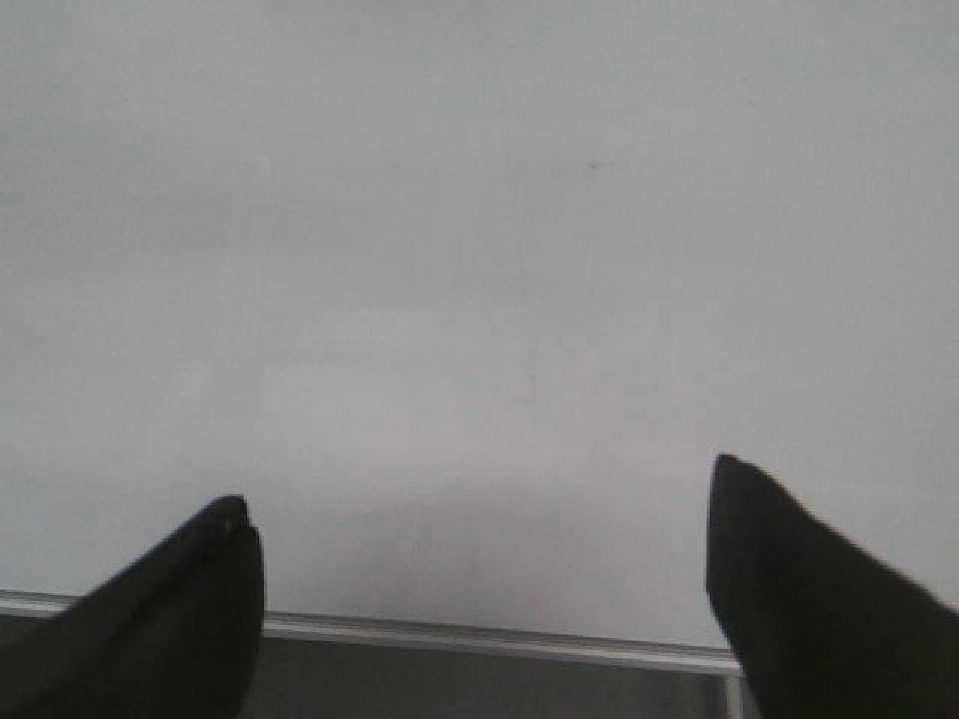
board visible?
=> yes
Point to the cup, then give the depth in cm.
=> not visible
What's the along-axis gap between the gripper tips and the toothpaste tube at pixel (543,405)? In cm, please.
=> not in the image
